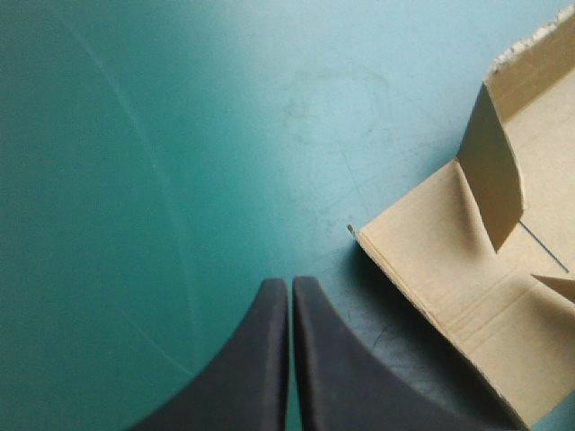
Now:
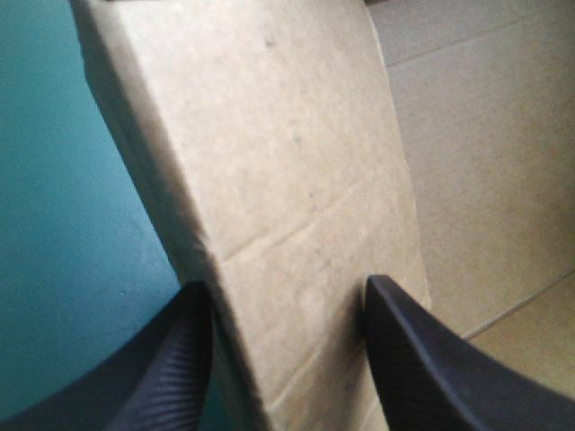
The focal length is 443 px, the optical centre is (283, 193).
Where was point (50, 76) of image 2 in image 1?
out of view
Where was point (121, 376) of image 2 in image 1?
on the gripper
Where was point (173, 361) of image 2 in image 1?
on the gripper
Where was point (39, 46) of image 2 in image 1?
out of view
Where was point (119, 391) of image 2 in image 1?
on the gripper
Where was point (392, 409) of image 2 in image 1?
on the gripper
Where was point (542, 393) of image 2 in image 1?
on the gripper
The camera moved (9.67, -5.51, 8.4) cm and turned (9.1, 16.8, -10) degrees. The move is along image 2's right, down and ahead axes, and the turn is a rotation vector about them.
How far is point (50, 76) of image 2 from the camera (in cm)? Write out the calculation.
In image 1: out of view, so can't triangulate
Depth by eye: about 35.0 cm
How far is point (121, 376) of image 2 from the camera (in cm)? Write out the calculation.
In image 1: it moves with the camera, so can't triangulate
Depth by eye: about 7.4 cm
